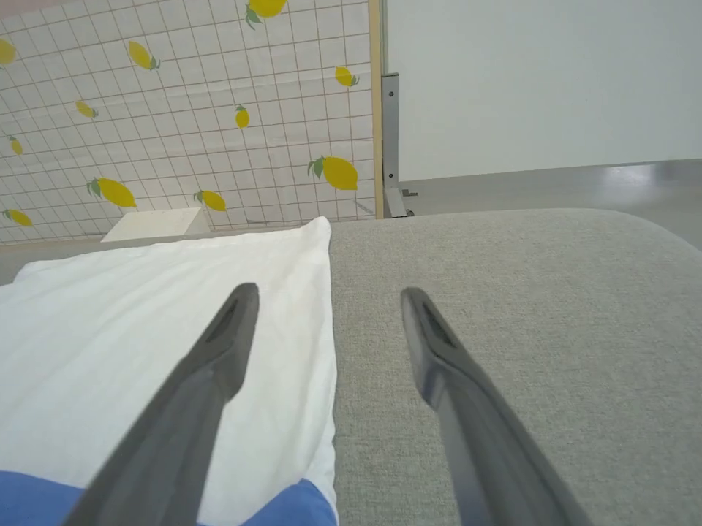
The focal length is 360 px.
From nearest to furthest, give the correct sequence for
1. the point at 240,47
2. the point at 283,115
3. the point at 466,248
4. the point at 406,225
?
1. the point at 466,248
2. the point at 406,225
3. the point at 240,47
4. the point at 283,115

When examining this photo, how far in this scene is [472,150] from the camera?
1.038m

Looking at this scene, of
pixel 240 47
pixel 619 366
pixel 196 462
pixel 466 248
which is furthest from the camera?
pixel 240 47

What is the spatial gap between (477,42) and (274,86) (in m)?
0.498

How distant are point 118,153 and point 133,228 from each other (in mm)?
188

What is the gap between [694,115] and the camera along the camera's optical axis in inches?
38.92

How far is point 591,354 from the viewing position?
0.252 meters

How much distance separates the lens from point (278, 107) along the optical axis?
2.552ft

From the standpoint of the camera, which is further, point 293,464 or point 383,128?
point 383,128

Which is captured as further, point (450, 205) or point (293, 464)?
point (450, 205)

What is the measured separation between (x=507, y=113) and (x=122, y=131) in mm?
969

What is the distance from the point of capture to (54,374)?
24.7cm

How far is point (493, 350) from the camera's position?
25.3 cm

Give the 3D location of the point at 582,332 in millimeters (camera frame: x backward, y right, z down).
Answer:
(-267, 162, 49)

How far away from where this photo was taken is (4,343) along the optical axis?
27.5 cm

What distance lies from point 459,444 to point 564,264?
1.014 ft

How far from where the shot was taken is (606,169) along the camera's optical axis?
1.093m

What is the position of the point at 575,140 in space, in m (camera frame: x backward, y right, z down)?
(-1.026, 0.609, -0.334)

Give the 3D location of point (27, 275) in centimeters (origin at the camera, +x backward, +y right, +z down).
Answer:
(-35.8, -35.7, 1.4)

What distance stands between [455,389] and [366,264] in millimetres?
259

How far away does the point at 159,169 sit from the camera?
2.830 feet

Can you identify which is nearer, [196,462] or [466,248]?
[196,462]

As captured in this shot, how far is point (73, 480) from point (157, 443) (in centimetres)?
20.9
